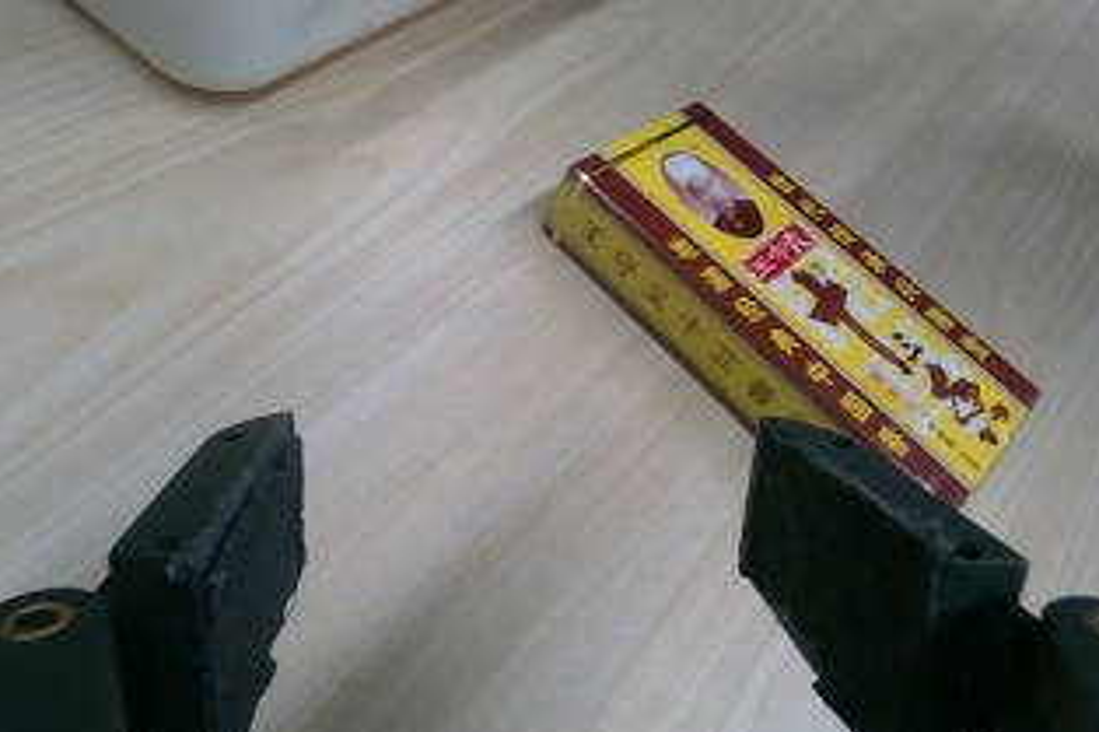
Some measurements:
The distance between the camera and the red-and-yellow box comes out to 18.1 cm.
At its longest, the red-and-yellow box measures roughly 11.8 cm.
